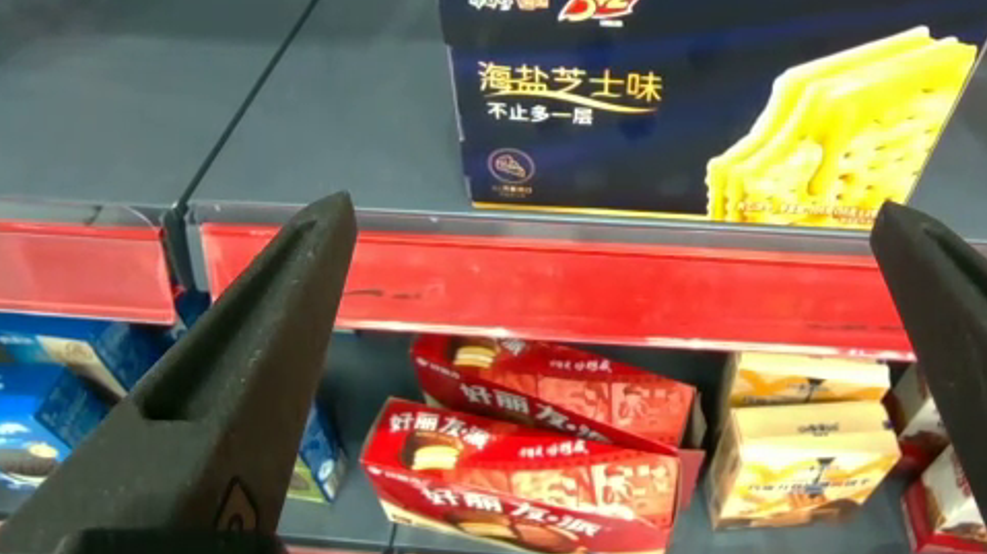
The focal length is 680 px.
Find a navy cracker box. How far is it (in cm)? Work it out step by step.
Pixel: (713, 50)
Endpoints: (451, 49), (972, 72)
Size in the image = √((972 - 451)² + (72 - 49)²) = 522 px
Real size ≈ 15.2 cm
Depth = focal length · real size / size in the image = 680 · 15.2 / 522 = 19.8 cm
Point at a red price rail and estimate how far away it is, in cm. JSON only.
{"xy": [627, 281], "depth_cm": 24.5}
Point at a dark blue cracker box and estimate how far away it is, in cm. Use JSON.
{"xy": [9, 412], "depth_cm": 49.3}
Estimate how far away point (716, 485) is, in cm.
53.1
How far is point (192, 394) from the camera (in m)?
0.080
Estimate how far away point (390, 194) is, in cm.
25.4
